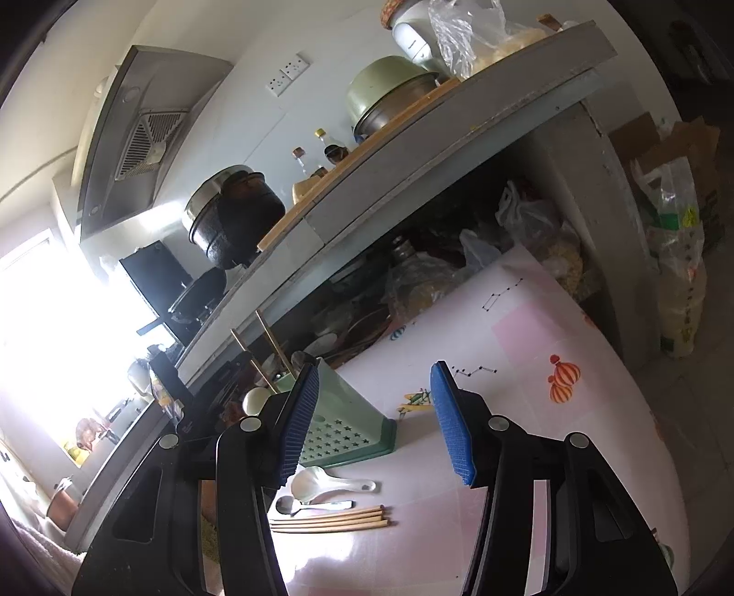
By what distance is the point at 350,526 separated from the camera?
236 millimetres

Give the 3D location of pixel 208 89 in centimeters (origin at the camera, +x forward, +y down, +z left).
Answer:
(75.8, -87.6, 66.9)

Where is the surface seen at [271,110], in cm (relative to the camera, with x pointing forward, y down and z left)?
(82.6, -72.1, 37.2)

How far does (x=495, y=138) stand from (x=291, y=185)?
0.81 metres

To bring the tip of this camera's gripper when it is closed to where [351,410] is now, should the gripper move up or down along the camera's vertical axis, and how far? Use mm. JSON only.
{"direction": "down", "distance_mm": 88}

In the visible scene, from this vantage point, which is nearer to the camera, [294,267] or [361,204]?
[361,204]

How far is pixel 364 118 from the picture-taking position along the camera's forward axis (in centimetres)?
46.4

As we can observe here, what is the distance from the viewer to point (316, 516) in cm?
27.8

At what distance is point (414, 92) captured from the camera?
0.42 m

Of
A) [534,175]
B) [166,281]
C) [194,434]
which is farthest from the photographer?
[166,281]

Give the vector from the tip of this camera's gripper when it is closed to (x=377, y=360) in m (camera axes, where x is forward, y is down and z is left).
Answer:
(0.390, 0.074, -0.012)

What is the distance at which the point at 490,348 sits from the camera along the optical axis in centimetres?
32.6

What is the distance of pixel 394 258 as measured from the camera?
906 mm

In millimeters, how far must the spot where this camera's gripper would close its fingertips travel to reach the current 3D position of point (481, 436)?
65

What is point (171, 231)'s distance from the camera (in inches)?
46.29

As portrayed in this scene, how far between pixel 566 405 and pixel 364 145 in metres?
0.40

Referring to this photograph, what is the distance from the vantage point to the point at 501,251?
534mm

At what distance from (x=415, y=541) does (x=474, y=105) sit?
50.0 cm

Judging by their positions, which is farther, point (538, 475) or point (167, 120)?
point (167, 120)

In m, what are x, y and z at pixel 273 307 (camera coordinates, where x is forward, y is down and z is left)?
(0.550, 0.012, 0.199)

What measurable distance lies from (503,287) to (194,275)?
1.44 m

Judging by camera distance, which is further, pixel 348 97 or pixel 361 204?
pixel 348 97

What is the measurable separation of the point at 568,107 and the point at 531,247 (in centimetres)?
28.7

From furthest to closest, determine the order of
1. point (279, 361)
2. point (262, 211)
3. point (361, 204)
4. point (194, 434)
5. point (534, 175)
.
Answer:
point (279, 361) → point (262, 211) → point (534, 175) → point (361, 204) → point (194, 434)

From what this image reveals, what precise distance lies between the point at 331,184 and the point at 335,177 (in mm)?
13

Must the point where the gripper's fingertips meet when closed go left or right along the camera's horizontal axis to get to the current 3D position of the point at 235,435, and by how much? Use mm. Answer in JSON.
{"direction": "left", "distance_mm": 41}

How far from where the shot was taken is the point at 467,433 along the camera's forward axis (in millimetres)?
75
